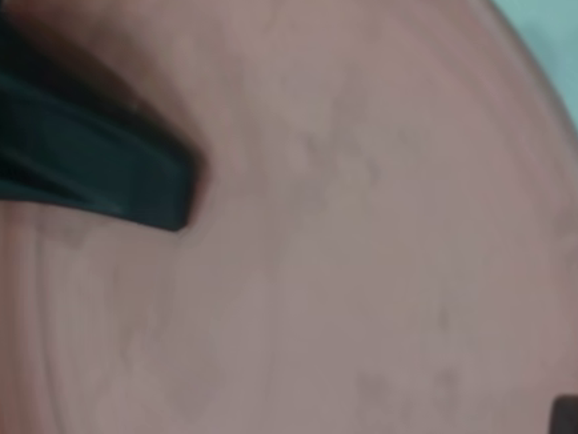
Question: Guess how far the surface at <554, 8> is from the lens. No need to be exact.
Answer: 44 cm.

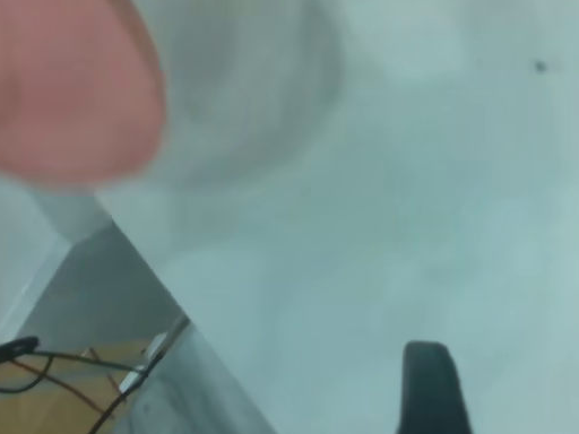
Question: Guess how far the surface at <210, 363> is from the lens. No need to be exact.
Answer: 81 cm.

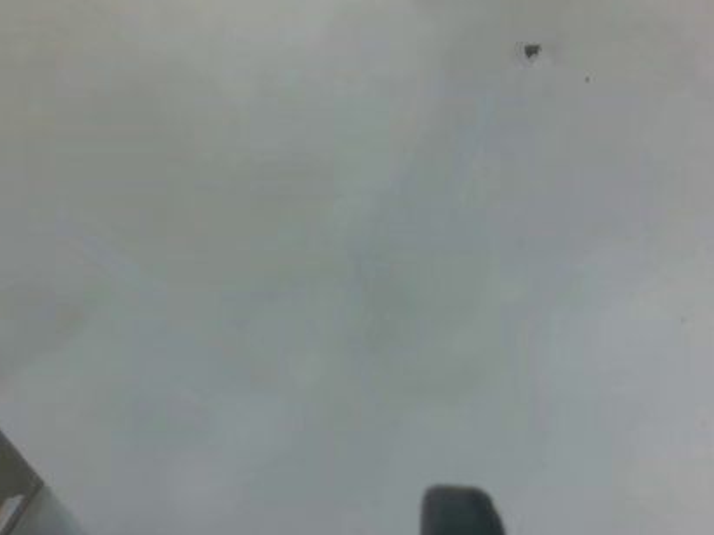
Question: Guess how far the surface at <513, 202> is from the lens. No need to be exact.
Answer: 33 cm.

